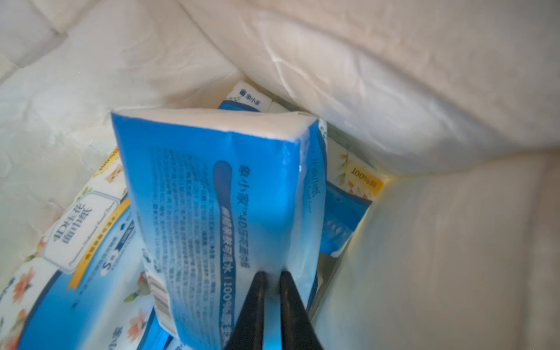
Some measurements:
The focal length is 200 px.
**Question:** Estimate the distance that separates the blue tissue pack at (218, 187) and the surface at (111, 313). No need to be exact.
**Answer:** 124 mm.

**Question:** What depth does the camera see the surface at (310, 313) at? No need to be exact.
**Answer:** 212 mm.

**Question:** How far off is the blue tissue pack at (218, 187) from whoever took this picture? No need to be exact.
**Answer:** 92 mm.

**Question:** Is the surface at (208, 218) at a shallower depth than the surface at (111, 313)? (yes/no)
**Answer:** Yes.

**Question:** How do the surface at (248, 189) and the surface at (136, 215) compare, which is closer to the camera?
**Answer:** The surface at (248, 189).

